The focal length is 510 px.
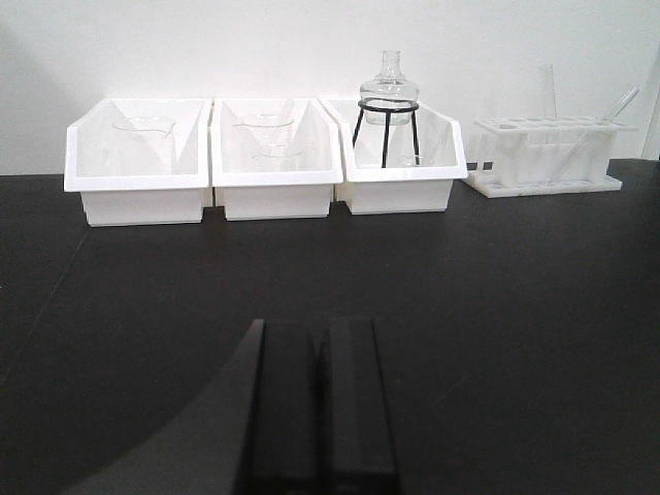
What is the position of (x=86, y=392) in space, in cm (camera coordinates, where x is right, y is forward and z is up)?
(-15.8, 35.2, -11.4)

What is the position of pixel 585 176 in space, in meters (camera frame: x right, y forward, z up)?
(0.403, 0.771, 0.073)

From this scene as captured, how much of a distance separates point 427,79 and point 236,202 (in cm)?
39.4

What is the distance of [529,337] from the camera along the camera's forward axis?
422mm

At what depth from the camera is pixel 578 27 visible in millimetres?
816

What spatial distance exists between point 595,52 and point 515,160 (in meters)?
0.275

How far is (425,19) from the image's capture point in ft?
2.533

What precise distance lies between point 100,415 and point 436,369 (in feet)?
0.772

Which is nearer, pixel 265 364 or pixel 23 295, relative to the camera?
pixel 265 364

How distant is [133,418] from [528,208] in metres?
0.555

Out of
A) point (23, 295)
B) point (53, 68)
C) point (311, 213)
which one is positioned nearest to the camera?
point (23, 295)

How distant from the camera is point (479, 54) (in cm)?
80.9

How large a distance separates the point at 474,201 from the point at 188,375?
0.479 m

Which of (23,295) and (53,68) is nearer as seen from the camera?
(23,295)

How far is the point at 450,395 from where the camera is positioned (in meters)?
0.358

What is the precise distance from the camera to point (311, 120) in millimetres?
730

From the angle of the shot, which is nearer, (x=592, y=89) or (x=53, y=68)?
(x=53, y=68)

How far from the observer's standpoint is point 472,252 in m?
0.566

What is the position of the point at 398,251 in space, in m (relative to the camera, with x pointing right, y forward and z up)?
(0.090, 0.561, -0.028)

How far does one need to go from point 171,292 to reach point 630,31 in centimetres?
82.9

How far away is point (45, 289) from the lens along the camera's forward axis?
18.58 inches

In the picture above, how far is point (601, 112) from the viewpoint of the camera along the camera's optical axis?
88.6 centimetres

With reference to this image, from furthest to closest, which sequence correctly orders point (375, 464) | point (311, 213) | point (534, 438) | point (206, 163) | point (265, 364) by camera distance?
point (311, 213) > point (206, 163) > point (534, 438) > point (265, 364) > point (375, 464)
